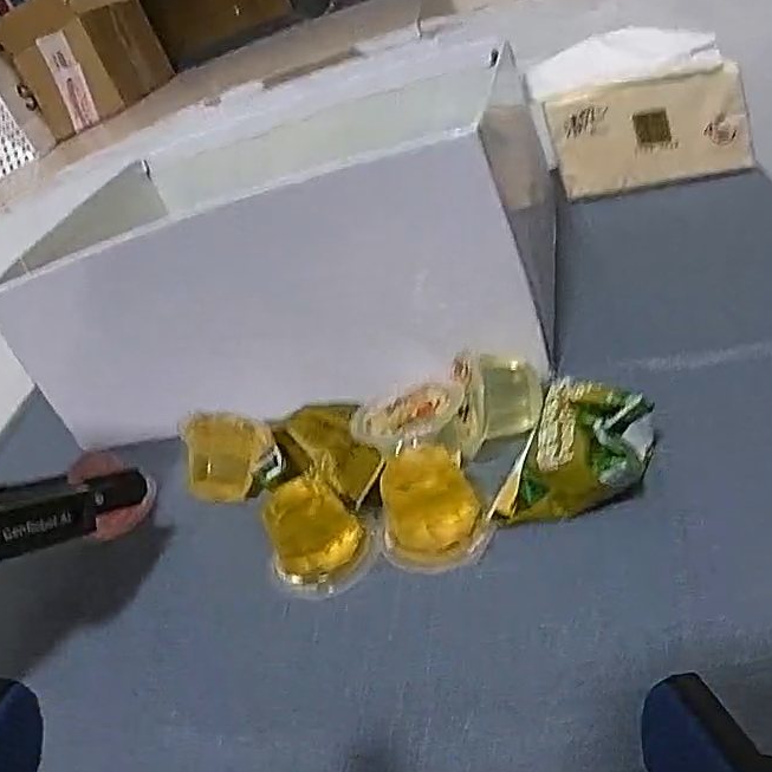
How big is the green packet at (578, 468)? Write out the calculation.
Actual size ≈ 5.3 cm
Edges: (553, 520), (617, 389)
Apparent size = √((617 − 553)² + (520 − 389)²) = 146 px
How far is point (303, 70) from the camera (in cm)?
53.5
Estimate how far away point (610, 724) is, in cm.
19.0
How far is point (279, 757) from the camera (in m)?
0.23
